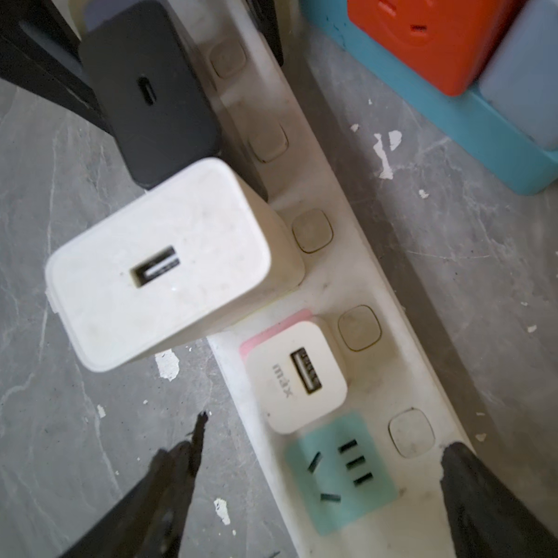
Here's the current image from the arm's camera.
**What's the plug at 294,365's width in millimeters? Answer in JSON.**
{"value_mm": 27}

